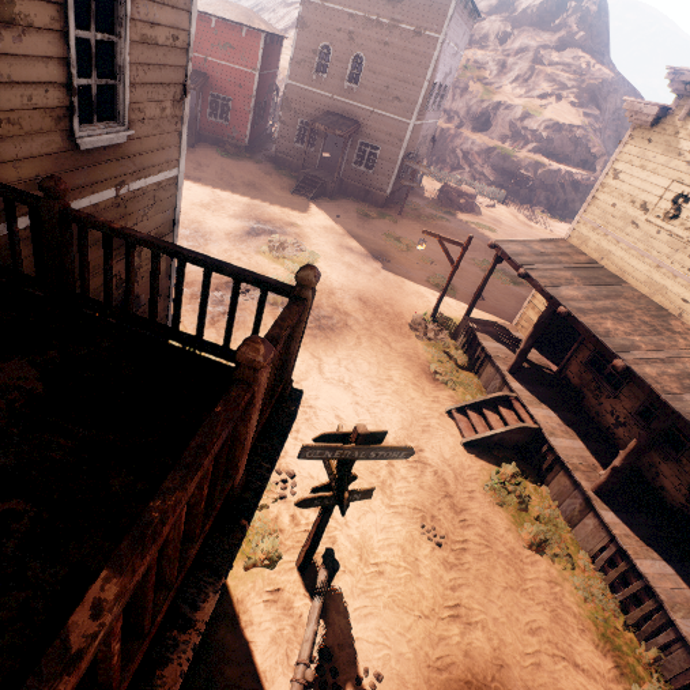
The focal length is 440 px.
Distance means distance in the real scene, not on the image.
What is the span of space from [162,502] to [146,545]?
152mm

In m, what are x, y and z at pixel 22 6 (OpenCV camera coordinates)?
(-2.69, -2.82, 3.40)

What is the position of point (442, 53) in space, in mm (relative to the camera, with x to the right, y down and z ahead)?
(5141, -15563, 23447)

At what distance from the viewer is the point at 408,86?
2339 centimetres

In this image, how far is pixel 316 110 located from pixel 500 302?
1574 centimetres

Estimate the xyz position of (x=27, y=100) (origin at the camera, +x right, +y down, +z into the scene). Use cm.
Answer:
(-289, -223, 374)

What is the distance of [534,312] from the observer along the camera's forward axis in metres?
14.9

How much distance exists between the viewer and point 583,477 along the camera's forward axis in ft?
32.9

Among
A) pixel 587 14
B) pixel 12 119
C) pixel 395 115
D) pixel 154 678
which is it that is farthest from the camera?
pixel 587 14

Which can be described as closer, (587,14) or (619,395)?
(619,395)

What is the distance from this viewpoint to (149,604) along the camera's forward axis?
1.59 meters

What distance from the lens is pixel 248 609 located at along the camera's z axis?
6.65 meters

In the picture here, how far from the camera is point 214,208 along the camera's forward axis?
1930cm

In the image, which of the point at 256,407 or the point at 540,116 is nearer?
the point at 256,407

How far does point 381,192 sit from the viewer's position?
2621cm

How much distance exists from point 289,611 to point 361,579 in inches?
55.1

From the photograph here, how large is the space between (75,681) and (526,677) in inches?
328

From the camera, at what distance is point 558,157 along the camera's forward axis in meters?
41.5

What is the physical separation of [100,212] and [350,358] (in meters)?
8.59

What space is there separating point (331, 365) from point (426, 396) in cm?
283

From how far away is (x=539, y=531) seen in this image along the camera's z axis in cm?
935

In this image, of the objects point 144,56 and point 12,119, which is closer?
point 12,119

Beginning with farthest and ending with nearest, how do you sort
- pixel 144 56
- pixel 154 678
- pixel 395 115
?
pixel 395 115, pixel 144 56, pixel 154 678
